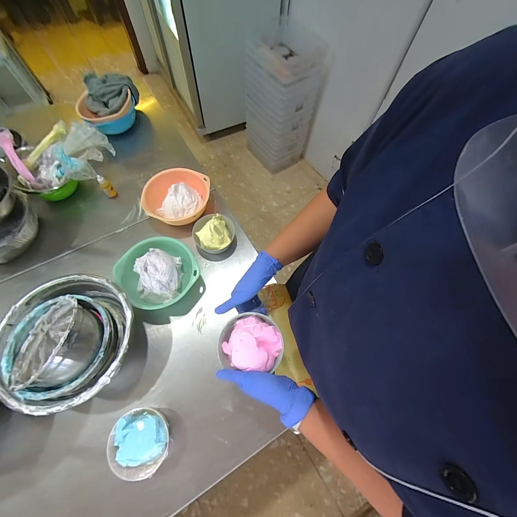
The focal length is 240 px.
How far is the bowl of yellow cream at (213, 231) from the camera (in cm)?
70.0
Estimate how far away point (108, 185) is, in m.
0.742
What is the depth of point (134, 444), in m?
0.479
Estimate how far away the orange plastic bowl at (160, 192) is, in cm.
73.6
